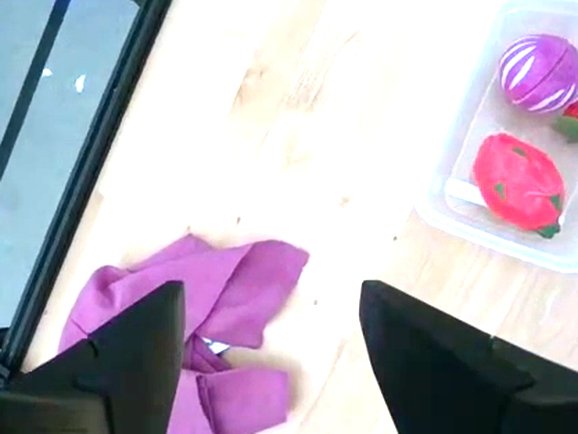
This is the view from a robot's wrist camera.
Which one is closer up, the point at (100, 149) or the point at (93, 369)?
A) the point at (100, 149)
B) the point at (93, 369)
B
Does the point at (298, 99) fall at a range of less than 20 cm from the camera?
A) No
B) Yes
A
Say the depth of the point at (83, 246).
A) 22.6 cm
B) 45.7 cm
B
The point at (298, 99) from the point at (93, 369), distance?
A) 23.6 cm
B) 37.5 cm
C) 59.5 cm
B
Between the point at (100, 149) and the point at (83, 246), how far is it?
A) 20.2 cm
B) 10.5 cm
B
